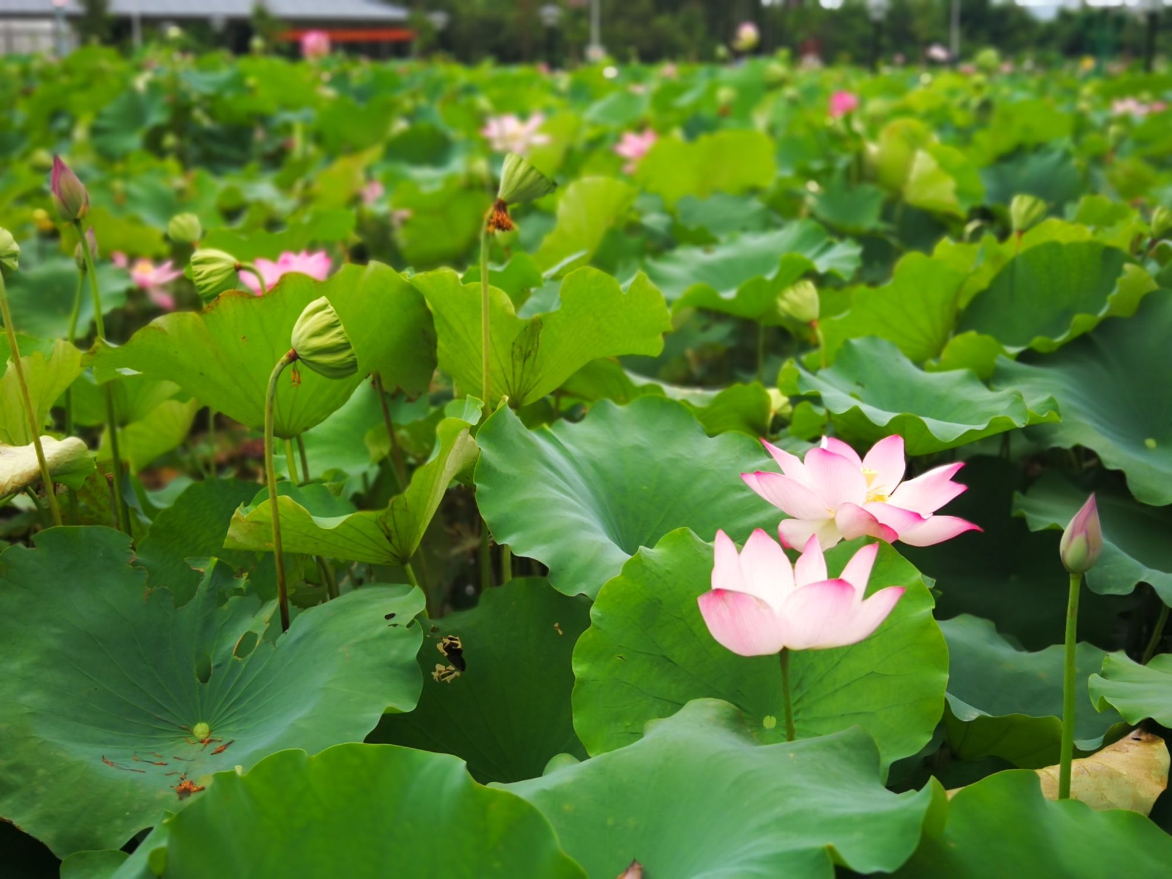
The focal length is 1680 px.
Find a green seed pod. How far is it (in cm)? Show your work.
Position in the image: (323, 341)
Edge pixels: (306, 306), (342, 377)
Apparent size = sqrt((342 - 306)^2 + (377 - 306)^2) = 80 px
Real size: about 7.7 cm
Distance from the camera = focal length * real size / apparent size = 1680 * 7.7 / 80 = 161.7 cm
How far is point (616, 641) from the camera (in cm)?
153.9
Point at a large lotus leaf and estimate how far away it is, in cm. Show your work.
Position in the image: (689, 662)
Edge pixels: (576, 648), (946, 673)
Apparent size = sqrt((946 - 576)^2 + (673 - 648)^2) = 371 px
Real size: about 33.9 cm
Distance from the camera = focal length * real size / apparent size = 1680 * 33.9 / 371 = 153.5 cm
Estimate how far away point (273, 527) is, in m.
1.615
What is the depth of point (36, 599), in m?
1.653
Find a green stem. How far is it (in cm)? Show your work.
Position in the image: (272, 487)
Edge pixels: (276, 361), (281, 630)
Apparent size = sqrt((281 - 276)^2 + (630 - 361)^2) = 269 px
Real size: about 25.8 cm
Distance from the camera = focal length * real size / apparent size = 1680 * 25.8 / 269 = 161.1 cm
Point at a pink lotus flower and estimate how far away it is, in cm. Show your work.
Position in the image: (858, 496)
Edge pixels: (740, 477), (980, 528)
Apparent size = sqrt((980 - 740)^2 + (528 - 477)^2) = 245 px
Real size: about 22.4 cm
Distance from the camera = focal length * real size / apparent size = 1680 * 22.4 / 245 = 153.6 cm
